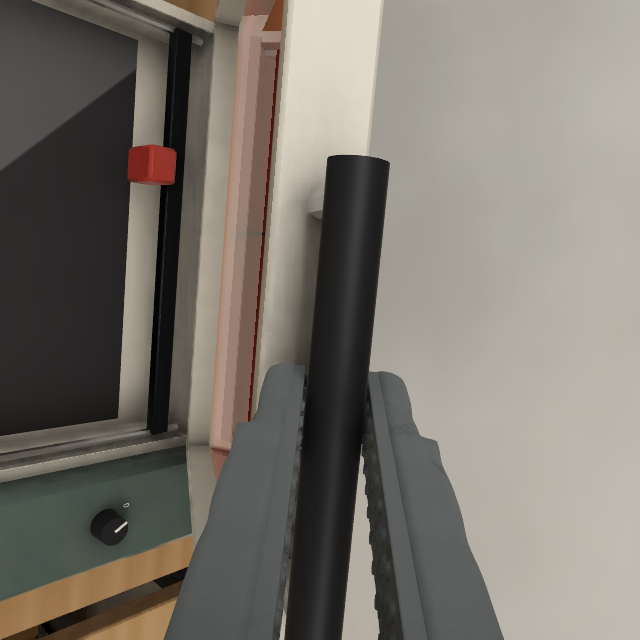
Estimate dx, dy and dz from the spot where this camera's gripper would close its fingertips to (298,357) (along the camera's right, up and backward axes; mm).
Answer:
(-11, 10, -16)

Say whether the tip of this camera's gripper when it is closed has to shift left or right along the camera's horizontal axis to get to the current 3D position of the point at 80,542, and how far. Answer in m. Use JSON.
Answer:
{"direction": "left", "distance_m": 0.231}

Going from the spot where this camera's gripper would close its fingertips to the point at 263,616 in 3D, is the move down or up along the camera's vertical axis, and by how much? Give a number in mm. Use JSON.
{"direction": "down", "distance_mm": 19}

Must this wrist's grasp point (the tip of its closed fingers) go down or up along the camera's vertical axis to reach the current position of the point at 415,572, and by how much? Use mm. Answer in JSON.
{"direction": "down", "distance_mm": 18}

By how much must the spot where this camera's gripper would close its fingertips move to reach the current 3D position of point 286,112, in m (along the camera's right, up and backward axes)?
(-0.014, 0.085, -0.005)

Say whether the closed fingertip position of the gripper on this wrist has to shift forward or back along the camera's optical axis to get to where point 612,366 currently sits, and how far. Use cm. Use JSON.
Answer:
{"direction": "forward", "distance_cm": 32.5}

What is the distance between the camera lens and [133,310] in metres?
0.65

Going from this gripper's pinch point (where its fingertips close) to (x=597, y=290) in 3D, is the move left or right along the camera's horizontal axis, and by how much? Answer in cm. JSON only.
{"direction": "right", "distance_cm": 24.1}

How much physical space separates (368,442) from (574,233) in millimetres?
448

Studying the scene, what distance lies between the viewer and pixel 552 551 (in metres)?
0.53

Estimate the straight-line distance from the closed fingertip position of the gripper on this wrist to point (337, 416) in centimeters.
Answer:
2.4

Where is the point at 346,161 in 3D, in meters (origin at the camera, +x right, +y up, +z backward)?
(0.006, 0.038, -0.137)

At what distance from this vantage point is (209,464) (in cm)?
56.1

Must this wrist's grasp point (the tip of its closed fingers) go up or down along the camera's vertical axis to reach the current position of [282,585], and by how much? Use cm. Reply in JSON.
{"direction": "down", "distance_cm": 2.0}

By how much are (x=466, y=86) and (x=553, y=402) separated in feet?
1.08

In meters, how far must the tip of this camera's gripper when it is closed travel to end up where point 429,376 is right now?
0.47

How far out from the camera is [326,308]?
141mm

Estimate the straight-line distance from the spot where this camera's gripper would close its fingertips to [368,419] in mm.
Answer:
28

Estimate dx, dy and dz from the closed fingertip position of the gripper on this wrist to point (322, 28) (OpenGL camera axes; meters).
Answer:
(-0.003, 0.110, -0.005)

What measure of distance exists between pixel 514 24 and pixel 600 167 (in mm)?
171
